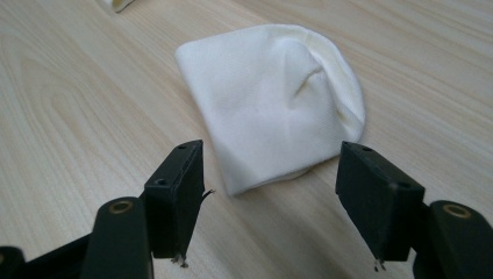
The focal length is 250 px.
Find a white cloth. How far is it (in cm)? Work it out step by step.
Pixel: (268, 73)
Opposite edges: (206, 123), (349, 67)
Apparent size = sqrt((349 - 206)^2 + (123 - 67)^2) = 154 px
Actual size: about 8.6 cm
Distance from the camera = focal length * actual size / apparent size = 250 * 8.6 / 154 = 14.0 cm
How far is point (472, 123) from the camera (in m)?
0.12
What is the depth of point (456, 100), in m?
0.13
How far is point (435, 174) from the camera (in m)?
0.12
